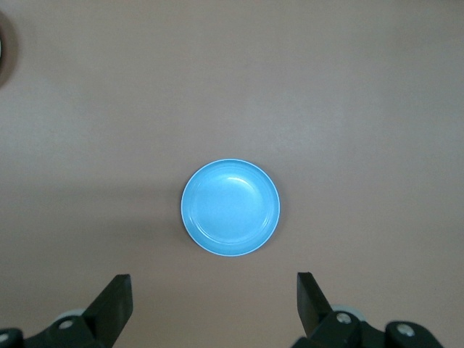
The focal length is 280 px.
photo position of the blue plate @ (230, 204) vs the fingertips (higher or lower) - higher
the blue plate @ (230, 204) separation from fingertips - 16 in
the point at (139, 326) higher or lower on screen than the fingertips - lower
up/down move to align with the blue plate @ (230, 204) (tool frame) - down: 2 in
